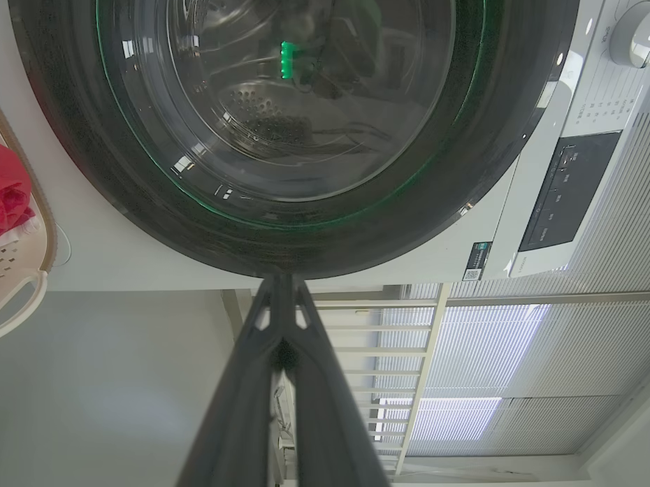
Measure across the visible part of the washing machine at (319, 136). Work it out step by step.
Actual size ≈ 63.2 cm
Edges: (58, 136), (626, 136)
Size in pixels = 626 − 58 = 568 px
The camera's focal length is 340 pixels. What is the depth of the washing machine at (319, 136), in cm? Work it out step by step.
Depth = focal length × actual size ÷ size in pixels = 340 × 63.2 ÷ 568 = 37.8 cm
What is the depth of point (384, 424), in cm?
211.9
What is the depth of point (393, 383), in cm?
198.3
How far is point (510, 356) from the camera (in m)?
1.70
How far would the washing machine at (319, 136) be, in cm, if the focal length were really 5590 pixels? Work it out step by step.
Depth = focal length × actual size ÷ size in pixels = 5590 × 63.2 ÷ 568 = 622.0 cm
